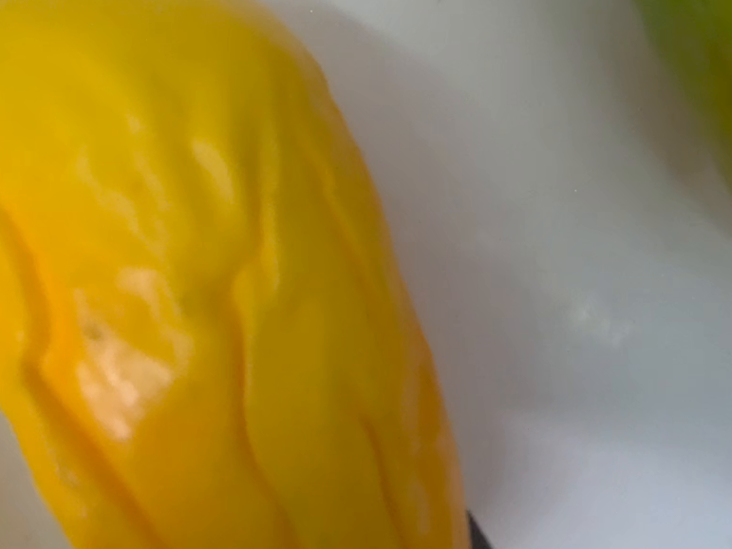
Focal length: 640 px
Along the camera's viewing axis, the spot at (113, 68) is 61 mm out.
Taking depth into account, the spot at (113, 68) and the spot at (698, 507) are 114 mm apart.
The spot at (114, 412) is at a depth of 64 mm.
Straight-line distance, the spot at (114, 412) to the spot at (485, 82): 68 mm.
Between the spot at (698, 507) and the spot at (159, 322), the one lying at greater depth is the spot at (698, 507).
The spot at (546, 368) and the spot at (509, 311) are 11 mm apart.
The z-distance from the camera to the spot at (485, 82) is 97 mm.
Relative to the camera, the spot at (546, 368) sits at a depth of 114 mm.
